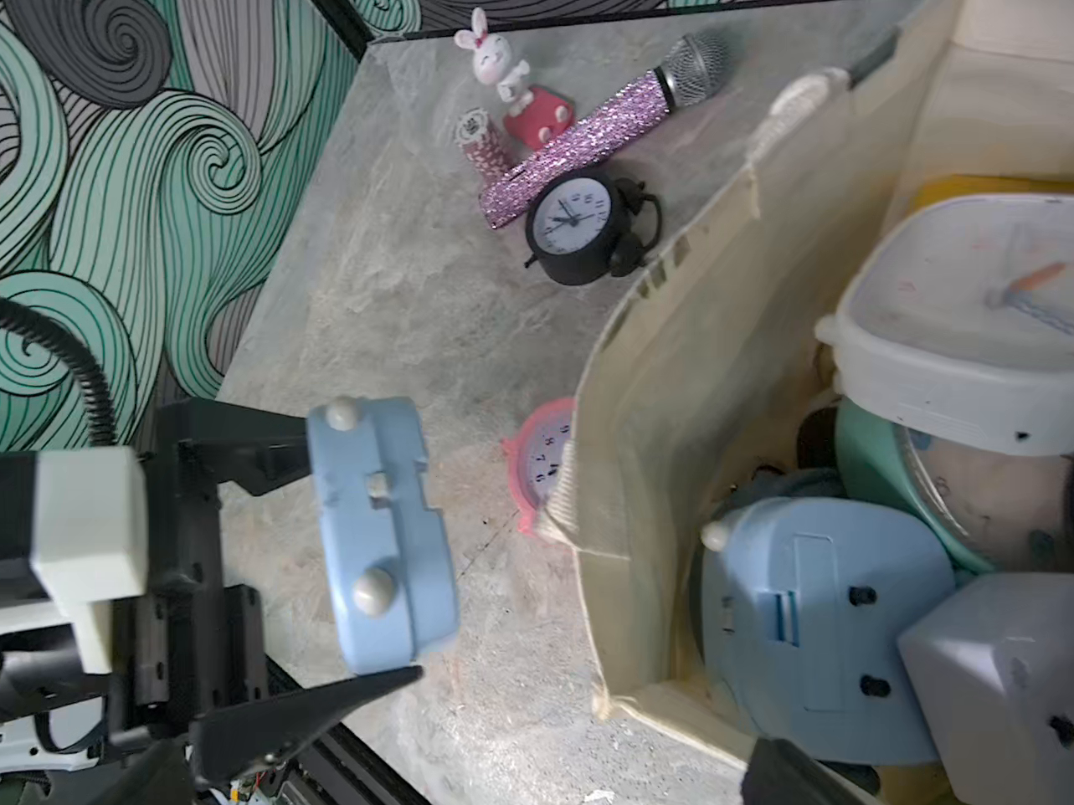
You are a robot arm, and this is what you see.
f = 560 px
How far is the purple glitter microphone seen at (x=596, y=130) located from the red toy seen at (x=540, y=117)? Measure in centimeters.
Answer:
Roughly 8.6 cm.
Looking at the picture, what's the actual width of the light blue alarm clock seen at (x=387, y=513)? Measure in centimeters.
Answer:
My estimate is 4.0 cm.
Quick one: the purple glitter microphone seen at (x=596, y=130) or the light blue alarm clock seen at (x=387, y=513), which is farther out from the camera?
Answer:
The purple glitter microphone is further away.
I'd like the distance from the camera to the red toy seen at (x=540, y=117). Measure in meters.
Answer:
About 0.579 m.
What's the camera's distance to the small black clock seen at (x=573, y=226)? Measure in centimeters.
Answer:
The camera is 49.9 cm from the small black clock seen at (x=573, y=226).
